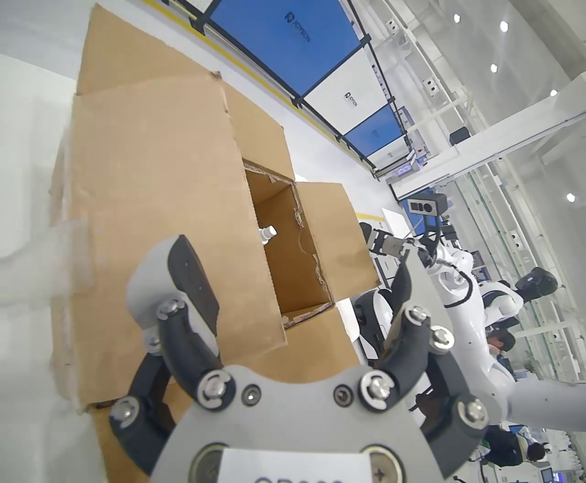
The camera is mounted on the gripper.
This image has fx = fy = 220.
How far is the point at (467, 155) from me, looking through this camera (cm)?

405 centimetres

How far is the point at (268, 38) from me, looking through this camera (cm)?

192 centimetres

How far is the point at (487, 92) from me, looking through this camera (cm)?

446 centimetres

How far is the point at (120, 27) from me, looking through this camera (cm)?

20 centimetres

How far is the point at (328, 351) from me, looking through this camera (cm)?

29 centimetres

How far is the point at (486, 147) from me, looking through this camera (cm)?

378 centimetres

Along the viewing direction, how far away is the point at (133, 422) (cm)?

6 centimetres

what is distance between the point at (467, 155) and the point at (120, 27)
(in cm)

535 centimetres

